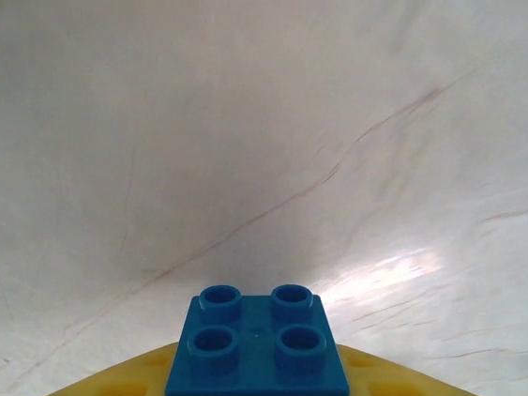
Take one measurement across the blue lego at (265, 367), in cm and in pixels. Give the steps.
Actual span ≈ 3.2 cm
Edge pixels: (172, 367), (342, 367)
Apparent span = 342 - 172 = 170 px
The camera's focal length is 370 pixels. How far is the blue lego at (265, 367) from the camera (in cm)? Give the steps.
Distance from the camera = focal length * actual span / apparent span = 370 * 3.2 / 170 = 7.0 cm
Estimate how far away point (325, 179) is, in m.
0.111
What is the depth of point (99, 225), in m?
0.109
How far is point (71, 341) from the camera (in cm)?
11.9
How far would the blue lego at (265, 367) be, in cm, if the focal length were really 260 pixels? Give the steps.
Distance from the camera = focal length * actual span / apparent span = 260 * 3.2 / 170 = 4.9 cm
